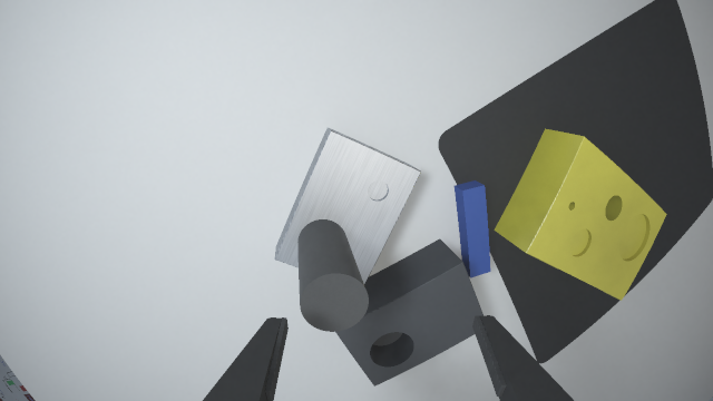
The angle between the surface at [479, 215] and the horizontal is 0 degrees.
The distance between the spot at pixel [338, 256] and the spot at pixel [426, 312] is 8.8cm.
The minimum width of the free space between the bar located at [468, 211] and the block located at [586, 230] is 1.2cm.
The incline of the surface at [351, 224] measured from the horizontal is 0 degrees.
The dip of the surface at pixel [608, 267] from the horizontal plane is 0 degrees.
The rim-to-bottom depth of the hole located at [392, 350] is 2.4cm.
